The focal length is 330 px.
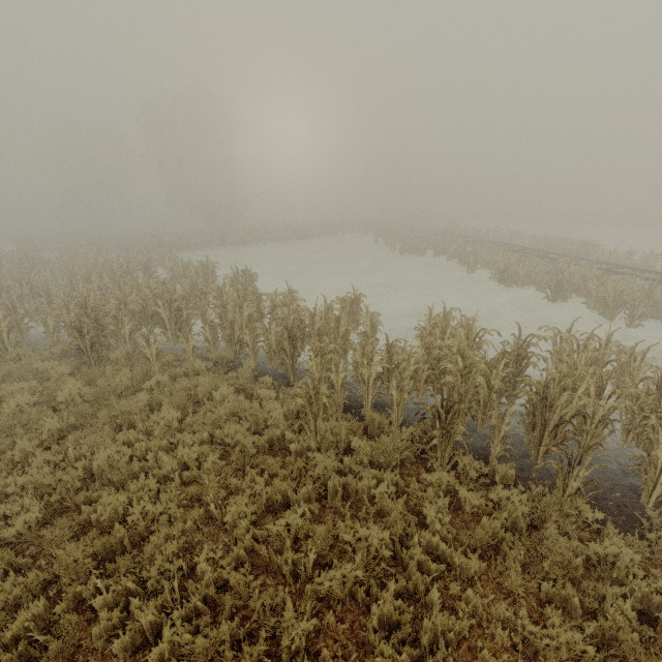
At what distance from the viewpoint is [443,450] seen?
18.2 ft

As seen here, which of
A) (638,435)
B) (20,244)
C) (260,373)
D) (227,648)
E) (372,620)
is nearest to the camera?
(227,648)

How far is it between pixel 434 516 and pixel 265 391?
14.1 ft

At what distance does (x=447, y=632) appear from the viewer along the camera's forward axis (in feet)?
11.7

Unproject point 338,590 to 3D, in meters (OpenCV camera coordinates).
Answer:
(0.09, 3.06, 3.91)

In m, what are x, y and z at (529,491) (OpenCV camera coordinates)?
(3.05, 2.47, 5.09)

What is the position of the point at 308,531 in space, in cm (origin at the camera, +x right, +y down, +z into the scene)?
(-32, 288, 476)

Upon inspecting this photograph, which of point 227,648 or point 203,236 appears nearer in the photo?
point 227,648

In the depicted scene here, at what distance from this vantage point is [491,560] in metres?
4.48

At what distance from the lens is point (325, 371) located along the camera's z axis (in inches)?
306

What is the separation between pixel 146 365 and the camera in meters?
8.89

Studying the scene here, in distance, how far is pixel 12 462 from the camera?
620 centimetres

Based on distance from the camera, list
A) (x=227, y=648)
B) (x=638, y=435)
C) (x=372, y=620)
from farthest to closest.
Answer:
(x=638, y=435) → (x=372, y=620) → (x=227, y=648)

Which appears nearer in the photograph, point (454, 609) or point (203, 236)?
point (454, 609)

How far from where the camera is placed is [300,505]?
504 centimetres

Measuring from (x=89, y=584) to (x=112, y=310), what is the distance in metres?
8.74

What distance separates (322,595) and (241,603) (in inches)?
43.9

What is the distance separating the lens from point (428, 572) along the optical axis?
4309mm

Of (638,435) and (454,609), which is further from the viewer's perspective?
(638,435)
